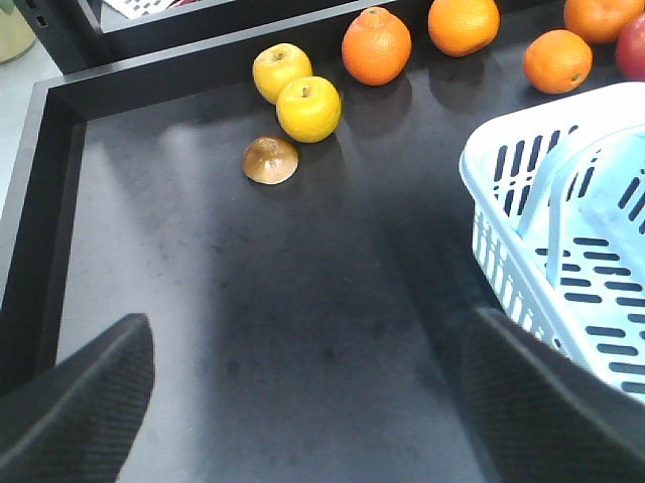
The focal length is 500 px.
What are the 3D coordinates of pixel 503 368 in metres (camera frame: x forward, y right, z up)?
(0.103, 0.039, -0.030)

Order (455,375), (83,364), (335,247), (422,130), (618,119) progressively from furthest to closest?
(422,130)
(335,247)
(455,375)
(618,119)
(83,364)

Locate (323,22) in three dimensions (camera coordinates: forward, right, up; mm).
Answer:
(699, 16, 276)

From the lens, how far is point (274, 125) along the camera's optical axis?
2.238ft

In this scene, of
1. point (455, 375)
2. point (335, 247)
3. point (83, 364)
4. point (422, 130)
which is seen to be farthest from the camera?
point (422, 130)

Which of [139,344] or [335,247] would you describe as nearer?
[139,344]

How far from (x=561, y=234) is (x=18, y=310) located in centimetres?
49.9

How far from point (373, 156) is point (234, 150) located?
0.184 meters

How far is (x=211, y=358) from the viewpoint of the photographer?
489 millimetres

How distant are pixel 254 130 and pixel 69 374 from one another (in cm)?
61.2

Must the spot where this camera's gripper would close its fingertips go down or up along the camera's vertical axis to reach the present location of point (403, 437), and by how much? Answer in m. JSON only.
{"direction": "down", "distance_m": 0.152}

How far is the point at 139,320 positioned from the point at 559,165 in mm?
265

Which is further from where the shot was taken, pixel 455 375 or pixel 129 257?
pixel 129 257

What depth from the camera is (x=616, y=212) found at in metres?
0.503

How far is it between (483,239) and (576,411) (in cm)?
38.3

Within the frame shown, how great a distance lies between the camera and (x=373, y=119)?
659 mm

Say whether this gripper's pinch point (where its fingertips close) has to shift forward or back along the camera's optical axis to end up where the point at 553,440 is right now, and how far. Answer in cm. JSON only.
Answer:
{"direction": "back", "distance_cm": 3.5}

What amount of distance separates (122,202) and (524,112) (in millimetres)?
473

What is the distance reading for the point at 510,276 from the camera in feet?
1.297

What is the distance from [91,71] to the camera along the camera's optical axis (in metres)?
0.700

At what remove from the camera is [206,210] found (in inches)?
23.85

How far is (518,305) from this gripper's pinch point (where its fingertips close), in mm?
333

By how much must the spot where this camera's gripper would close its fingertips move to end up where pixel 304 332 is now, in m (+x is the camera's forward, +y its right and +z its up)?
(0.371, -0.007, -0.080)

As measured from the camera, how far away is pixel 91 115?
2.418 ft

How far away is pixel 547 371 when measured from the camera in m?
0.089

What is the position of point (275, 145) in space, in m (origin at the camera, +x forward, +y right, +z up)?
(0.619, -0.044, 0.094)
